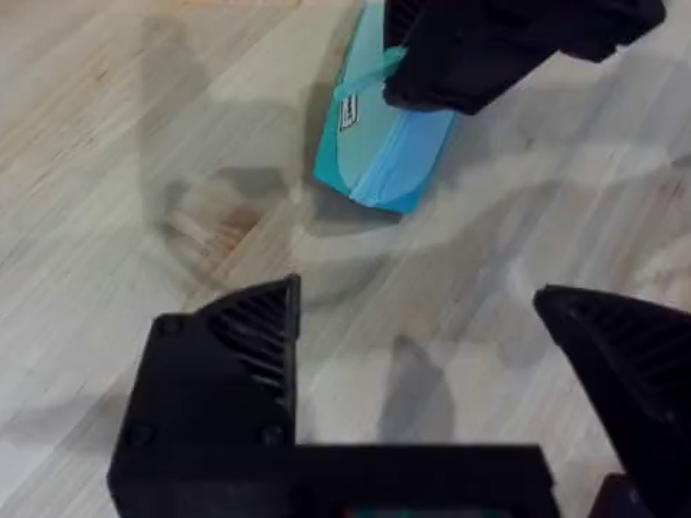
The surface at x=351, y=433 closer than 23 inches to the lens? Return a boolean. True
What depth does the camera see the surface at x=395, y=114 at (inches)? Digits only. 11.8
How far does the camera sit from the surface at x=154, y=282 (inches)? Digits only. 12.3
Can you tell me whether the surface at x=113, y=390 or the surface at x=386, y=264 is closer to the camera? surface at x=113, y=390
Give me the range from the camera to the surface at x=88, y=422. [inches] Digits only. 10.8
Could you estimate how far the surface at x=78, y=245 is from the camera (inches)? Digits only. 12.1
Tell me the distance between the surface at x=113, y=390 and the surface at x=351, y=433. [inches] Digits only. 5.6
